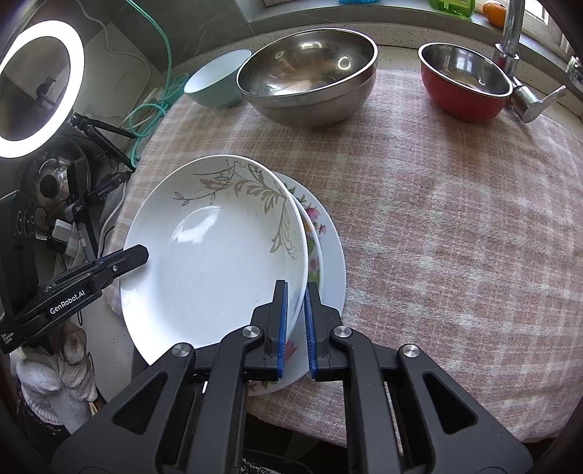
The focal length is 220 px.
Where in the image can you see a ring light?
(36, 87)

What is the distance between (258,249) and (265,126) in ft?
0.53

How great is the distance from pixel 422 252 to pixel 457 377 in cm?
11.4

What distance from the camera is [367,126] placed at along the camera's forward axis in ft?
0.67

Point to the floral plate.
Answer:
(321,251)

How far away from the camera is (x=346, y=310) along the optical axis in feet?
0.54

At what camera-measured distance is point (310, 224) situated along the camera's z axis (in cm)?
15.2

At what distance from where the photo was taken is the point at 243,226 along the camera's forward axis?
172 millimetres

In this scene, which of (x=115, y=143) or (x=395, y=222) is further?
(x=115, y=143)

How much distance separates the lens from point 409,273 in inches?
6.14

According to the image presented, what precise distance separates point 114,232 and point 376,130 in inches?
16.63

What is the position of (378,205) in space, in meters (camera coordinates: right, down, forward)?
(0.072, -0.021, 0.179)

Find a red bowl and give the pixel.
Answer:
(466, 80)

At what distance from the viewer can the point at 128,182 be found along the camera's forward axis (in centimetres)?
39.1

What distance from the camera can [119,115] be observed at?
16.28 inches

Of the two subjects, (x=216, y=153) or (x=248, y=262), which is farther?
(x=216, y=153)

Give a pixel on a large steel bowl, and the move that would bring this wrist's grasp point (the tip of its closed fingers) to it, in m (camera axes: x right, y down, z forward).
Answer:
(310, 73), offset (0.019, -0.211, 0.076)

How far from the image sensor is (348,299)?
6.56 inches

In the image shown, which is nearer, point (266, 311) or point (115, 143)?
point (266, 311)

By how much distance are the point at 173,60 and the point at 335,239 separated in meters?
0.66

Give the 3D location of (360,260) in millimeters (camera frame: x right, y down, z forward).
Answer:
(54, 24, 172)
